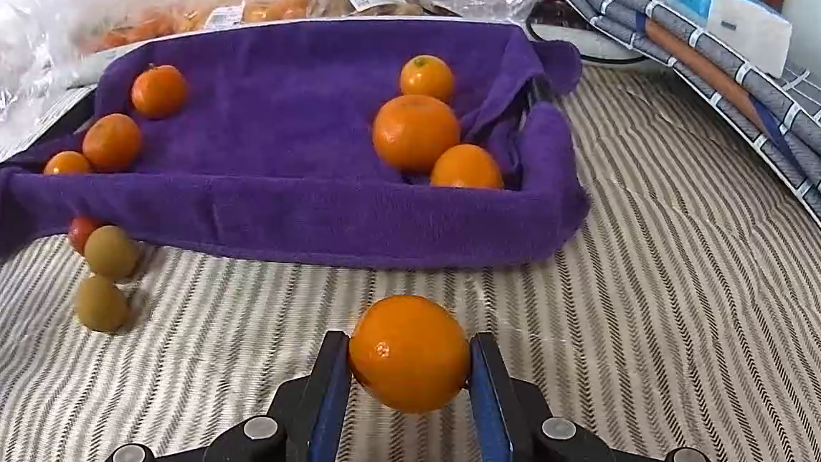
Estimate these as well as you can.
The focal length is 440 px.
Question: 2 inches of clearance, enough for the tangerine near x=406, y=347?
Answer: yes

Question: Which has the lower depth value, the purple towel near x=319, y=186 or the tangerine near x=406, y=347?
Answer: the tangerine

